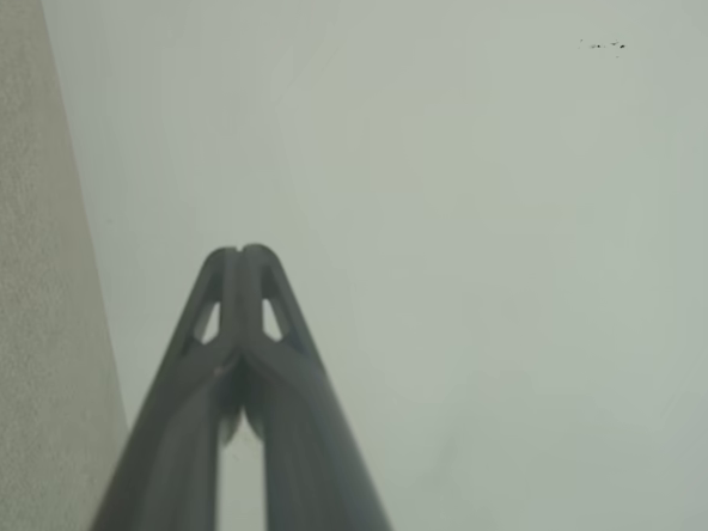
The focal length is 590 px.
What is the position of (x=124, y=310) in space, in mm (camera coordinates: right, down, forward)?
(-305, 61, 753)

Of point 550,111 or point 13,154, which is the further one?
point 550,111

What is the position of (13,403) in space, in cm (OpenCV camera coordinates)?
(-17.3, 7.2, 28.2)

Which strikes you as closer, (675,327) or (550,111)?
(550,111)

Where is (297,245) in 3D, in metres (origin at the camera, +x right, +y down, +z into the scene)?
(-0.071, -0.025, 0.726)

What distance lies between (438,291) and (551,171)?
206 millimetres

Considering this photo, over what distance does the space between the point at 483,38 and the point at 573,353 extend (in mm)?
491

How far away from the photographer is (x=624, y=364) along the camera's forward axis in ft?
3.000

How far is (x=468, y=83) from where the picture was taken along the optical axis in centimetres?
63.3

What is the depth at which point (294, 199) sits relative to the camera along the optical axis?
68.6cm

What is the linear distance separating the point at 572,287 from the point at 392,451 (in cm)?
39.3

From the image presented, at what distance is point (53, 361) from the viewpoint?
332 mm

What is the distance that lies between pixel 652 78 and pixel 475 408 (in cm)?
52.6

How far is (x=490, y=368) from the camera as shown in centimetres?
89.8

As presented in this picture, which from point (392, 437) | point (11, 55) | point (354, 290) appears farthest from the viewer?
point (392, 437)

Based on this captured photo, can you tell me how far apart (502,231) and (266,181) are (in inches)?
11.83

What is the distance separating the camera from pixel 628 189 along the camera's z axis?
29.01 inches

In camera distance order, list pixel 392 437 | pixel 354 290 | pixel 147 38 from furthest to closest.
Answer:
pixel 392 437, pixel 354 290, pixel 147 38

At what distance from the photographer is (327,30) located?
57.6cm

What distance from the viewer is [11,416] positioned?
28.0 cm

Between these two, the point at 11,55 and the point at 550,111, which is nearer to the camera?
the point at 11,55

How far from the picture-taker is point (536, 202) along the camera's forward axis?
736 mm

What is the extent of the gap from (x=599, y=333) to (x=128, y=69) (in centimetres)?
71.1
